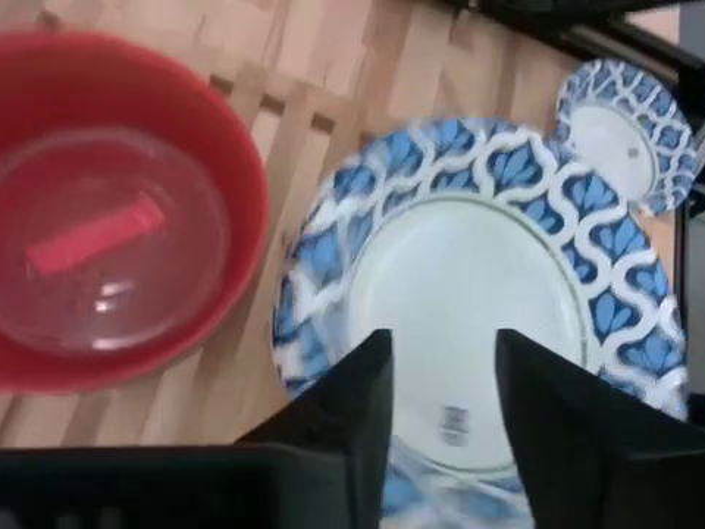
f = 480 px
Estimate the camera's range to pixel (x=201, y=47). Use a full sentence.
=> The distance from the camera to pixel (x=201, y=47) is 256mm.
Seen from the camera, which is farther off, pixel (x=297, y=307) or pixel (x=376, y=75)? Use a full sentence.
=> Ranking pixel (x=297, y=307) and pixel (x=376, y=75) by depth, the farther comes out as pixel (x=376, y=75).
which is nearer, pixel (x=74, y=118) or pixel (x=511, y=379)
Use a full sentence.
=> When pixel (x=74, y=118) and pixel (x=511, y=379) are compared by distance to the camera, the closer is pixel (x=511, y=379).
How far apart are pixel (x=511, y=379) and pixel (x=376, y=75) in real space, point to point? Use a full sentence.
=> The distance from pixel (x=511, y=379) to pixel (x=376, y=75) is 436mm.
